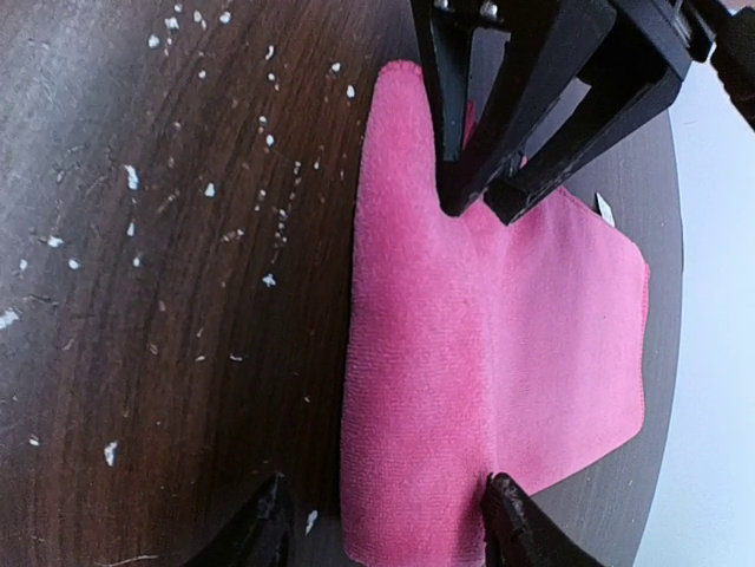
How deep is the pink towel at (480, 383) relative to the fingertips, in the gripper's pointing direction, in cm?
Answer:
It's 3cm.
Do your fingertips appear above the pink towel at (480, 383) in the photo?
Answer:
No.
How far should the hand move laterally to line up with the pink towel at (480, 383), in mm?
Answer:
About 26mm to the right, I think.
